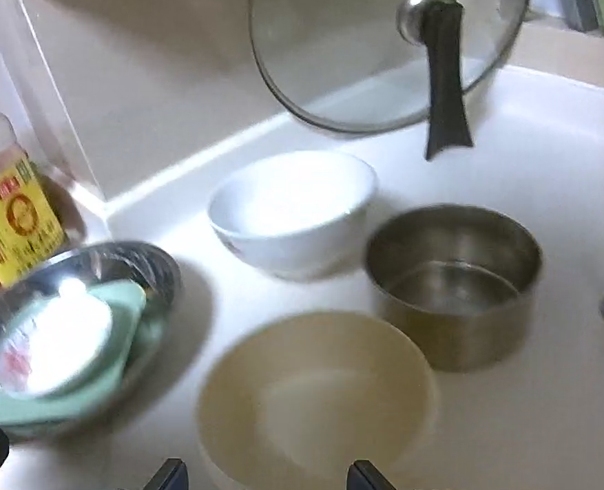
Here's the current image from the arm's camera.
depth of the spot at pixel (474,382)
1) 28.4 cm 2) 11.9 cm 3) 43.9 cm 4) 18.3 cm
1)
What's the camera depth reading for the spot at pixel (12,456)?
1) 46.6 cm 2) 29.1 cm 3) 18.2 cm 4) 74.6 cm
2)
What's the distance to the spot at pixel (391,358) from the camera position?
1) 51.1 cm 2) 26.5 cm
2)
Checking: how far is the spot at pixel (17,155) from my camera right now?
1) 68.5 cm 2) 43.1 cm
2)
